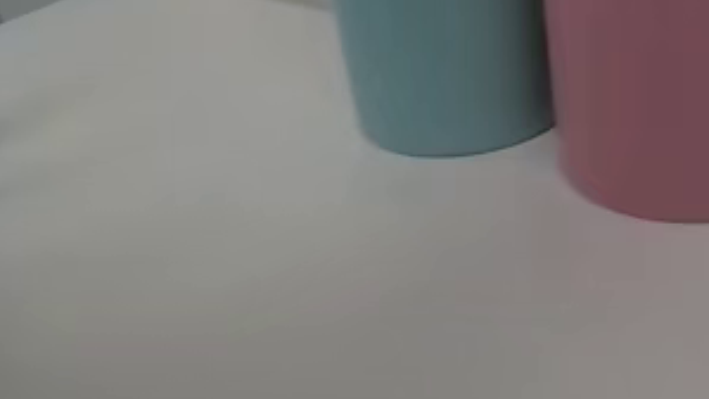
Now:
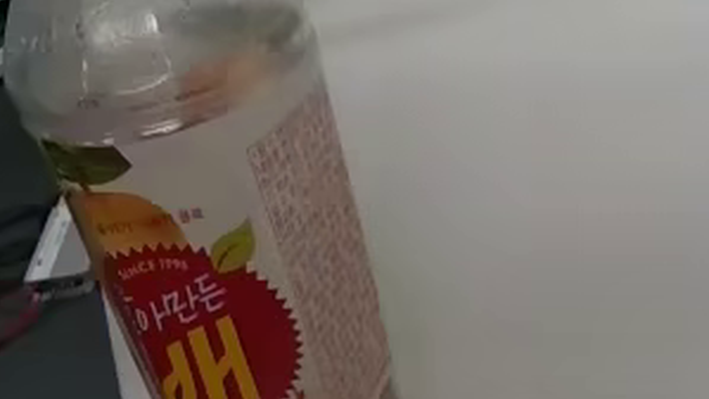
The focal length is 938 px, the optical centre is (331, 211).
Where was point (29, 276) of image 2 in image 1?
out of view
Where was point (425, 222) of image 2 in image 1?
out of view
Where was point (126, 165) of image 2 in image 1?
out of view
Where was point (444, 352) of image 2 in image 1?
out of view
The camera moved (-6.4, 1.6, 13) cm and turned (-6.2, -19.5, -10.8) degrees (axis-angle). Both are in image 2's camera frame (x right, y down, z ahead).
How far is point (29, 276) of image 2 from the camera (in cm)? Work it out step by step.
Same point in image 1: out of view, so can't triangulate
Depth by eye ≈ 195.7 cm
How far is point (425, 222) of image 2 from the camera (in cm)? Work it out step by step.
Same point in image 1: out of view, so can't triangulate
Depth by eye ≈ 38.4 cm
